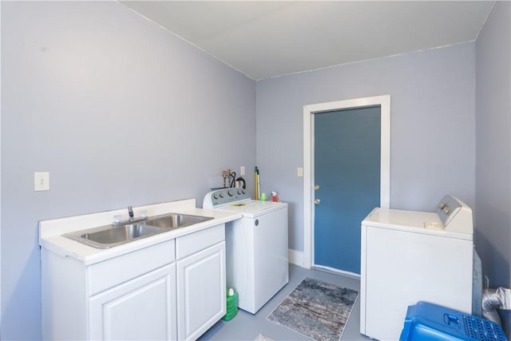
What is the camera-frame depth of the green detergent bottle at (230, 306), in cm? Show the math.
Edges: (233, 288), (227, 321)
True size across the line of sight ≈ 28.7 cm
Size in the image = √((233 - 227)² + (321 - 288)²) = 34 px
Focal length ≈ 240 px
Depth = focal length × true size / size in the image = 240 × 28.7 / 34 = 202.6 cm
